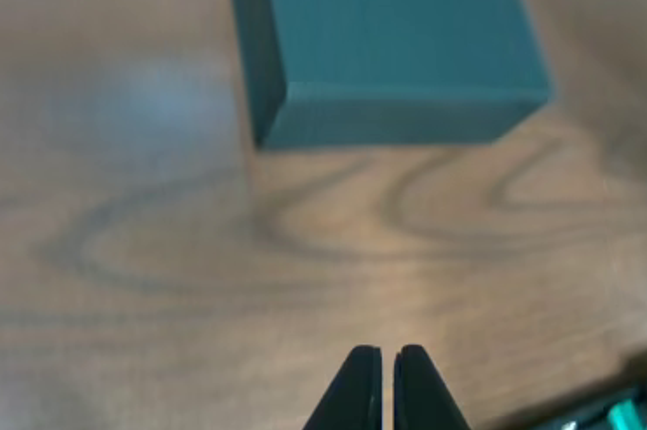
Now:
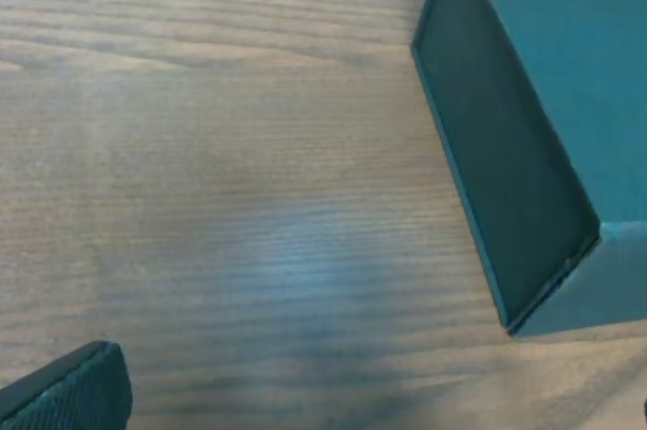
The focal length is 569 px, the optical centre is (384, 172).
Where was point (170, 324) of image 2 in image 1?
[24, 127]
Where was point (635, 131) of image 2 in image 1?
[333, 31]
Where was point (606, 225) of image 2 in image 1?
[291, 88]
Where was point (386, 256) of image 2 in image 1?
[180, 95]
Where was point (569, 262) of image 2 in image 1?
[278, 106]
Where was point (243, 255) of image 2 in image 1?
[76, 86]
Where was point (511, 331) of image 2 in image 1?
[258, 147]
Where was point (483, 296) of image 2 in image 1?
[244, 124]
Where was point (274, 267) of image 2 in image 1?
[99, 96]
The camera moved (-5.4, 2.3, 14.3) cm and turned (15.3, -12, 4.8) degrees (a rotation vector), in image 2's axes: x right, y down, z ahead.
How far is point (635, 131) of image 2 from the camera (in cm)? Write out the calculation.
In image 1: (333, 31)
Lens distortion: small
With the camera's turn undone = (333, 31) rotated by (-15.3, 12, -4.8) degrees = (448, 186)
Disparity in x = 448 - 635 = -187 px
Pixels from centre = 448 - 384 = 64 px
Depth = (focal length × move right - pixels from centre × move ahead) / disparity = (569 × (-5.4) - 64 × 14.3) / (-187) = (-3072.6 - 915.2) / (-187) = -3987.8 / (-187) = 21.3 cm
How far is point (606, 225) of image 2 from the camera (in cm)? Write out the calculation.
In image 1: (291, 88)
Lens distortion: small
With the camera's turn undone = (291, 88) rotated by (-15.3, 12, -4.8) degrees = (411, 244)
Disparity in x = 411 - 606 = -195 px
Pixels from centre = 411 - 384 = 27 px
Depth = (focal length × move right - pixels from centre × move ahead) / disparity = (569 × (-5.4) - 27 × 14.3) / (-195) = (-3072.6 - 386.1) / (-195) = -3458.7 / (-195) = 17.7 cm
